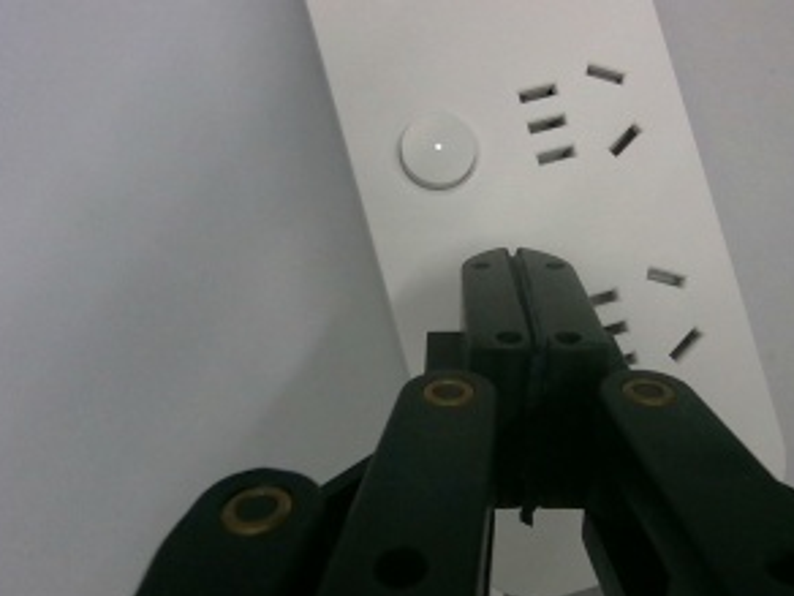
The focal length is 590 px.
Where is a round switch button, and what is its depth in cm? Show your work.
Pixel: (439, 151)
Opposite edges: (401, 152), (477, 152)
Size in pixels = 477 - 401 = 76 px
True size ≈ 1.5 cm
Distance = focal length * true size / size in pixels = 590 * 1.5 / 76 = 11.6 cm
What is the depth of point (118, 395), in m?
0.136
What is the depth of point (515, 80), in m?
0.116
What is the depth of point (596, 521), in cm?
8.2
